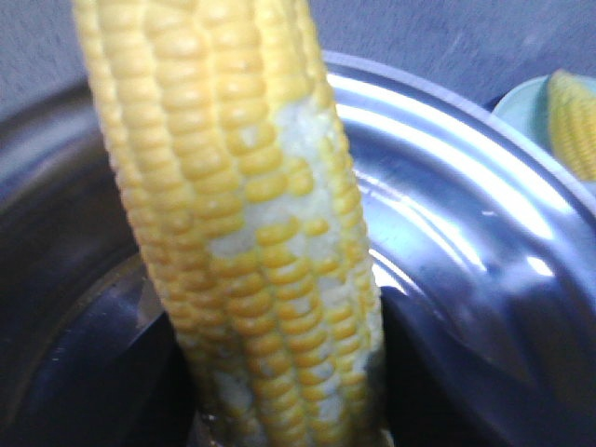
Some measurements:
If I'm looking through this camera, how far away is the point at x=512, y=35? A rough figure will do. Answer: Somewhere near 15 inches.
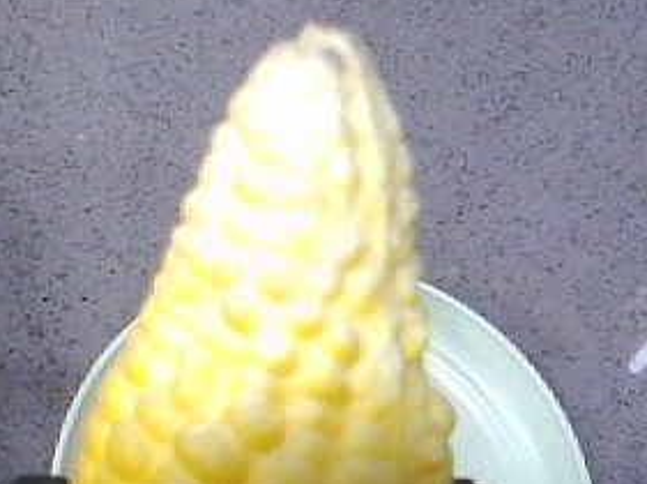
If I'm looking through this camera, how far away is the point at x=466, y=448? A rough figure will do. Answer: Somewhere near 17 inches.
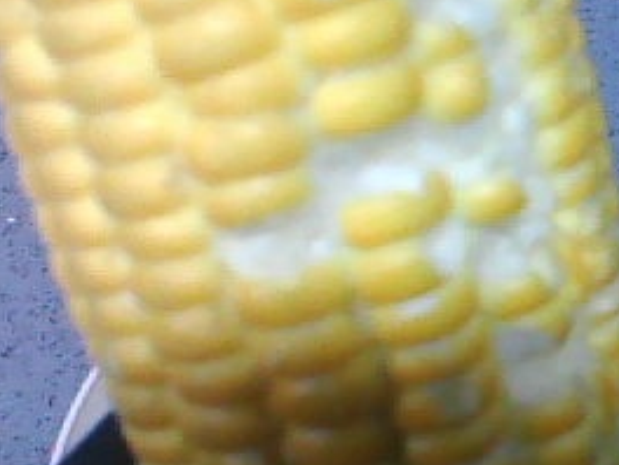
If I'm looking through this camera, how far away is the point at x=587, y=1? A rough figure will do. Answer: Somewhere near 19 inches.
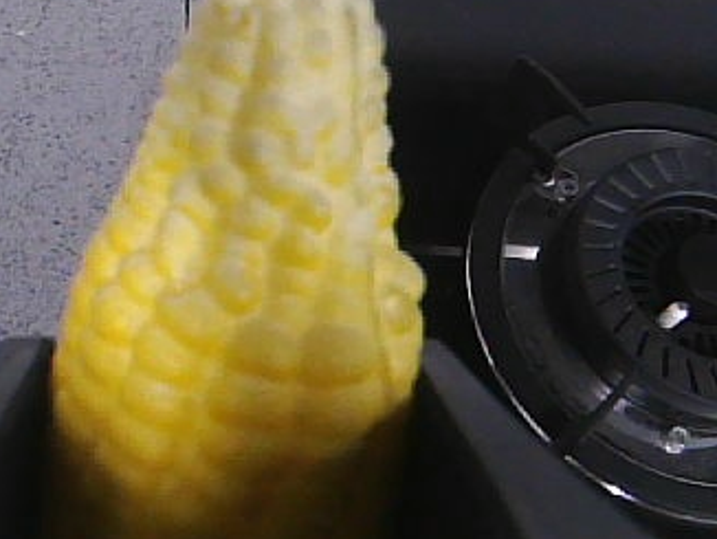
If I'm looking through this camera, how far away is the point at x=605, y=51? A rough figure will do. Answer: Somewhere near 21 inches.
